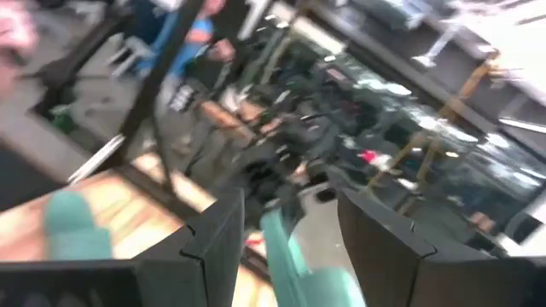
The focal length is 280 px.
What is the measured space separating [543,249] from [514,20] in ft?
8.66

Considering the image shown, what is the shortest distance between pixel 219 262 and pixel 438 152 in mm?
4656

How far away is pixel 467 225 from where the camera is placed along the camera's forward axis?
12.561 feet

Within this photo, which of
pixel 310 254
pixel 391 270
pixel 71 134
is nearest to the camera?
pixel 391 270

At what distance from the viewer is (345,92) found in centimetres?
390.7

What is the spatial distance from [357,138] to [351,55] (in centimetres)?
117.1

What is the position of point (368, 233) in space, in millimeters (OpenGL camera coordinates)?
(29, -25, -83)

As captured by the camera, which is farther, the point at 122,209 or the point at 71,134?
the point at 71,134

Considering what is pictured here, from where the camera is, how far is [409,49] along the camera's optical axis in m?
3.76

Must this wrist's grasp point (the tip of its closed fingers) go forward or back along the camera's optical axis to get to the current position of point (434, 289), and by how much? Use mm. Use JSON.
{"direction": "back", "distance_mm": 52}

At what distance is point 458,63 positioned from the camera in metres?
3.77

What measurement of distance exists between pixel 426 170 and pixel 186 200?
4.13 metres

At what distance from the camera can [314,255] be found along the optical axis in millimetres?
2742

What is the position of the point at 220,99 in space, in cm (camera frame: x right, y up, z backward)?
(-52.4, 53.9, -288.9)

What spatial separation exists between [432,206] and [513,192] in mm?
1107

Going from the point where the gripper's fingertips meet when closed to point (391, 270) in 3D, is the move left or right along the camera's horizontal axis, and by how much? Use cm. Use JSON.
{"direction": "right", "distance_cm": 2.1}

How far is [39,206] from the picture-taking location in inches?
22.62

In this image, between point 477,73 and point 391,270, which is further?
point 477,73

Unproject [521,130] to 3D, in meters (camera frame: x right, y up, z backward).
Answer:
(3.540, 0.286, -3.881)

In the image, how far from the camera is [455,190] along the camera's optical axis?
4084 millimetres

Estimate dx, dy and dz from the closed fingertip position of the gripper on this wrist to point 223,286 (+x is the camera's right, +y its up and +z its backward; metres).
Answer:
(-0.023, -0.016, 0.038)

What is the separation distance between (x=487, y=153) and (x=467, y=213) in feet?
3.01

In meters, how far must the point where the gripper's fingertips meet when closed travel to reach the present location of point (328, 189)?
0.30

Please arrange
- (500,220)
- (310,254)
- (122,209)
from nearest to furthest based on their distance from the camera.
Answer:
(122,209) < (310,254) < (500,220)

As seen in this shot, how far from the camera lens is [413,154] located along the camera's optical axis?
4065 millimetres

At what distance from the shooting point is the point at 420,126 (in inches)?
156.48

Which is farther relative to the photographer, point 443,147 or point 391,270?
point 443,147
